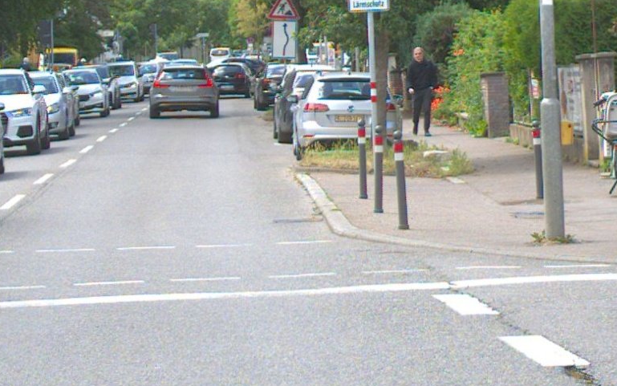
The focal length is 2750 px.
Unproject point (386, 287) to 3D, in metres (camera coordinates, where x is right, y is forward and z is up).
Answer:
(0.55, 19.33, -0.66)

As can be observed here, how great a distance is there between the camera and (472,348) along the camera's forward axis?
1496 cm

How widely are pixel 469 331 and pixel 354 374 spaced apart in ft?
6.64

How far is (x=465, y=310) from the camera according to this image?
1722 cm

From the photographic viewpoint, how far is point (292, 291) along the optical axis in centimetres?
1919

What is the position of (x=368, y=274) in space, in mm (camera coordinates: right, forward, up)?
(451, 20734, -612)

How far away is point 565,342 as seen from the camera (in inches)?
598

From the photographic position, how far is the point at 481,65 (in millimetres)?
62316

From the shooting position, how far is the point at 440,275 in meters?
20.5

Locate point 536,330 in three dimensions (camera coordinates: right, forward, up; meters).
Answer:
(1.30, 15.75, -0.78)

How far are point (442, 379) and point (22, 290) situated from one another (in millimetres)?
7040

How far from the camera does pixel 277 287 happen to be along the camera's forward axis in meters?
19.6

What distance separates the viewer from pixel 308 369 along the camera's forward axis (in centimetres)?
1410

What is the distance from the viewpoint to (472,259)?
862 inches
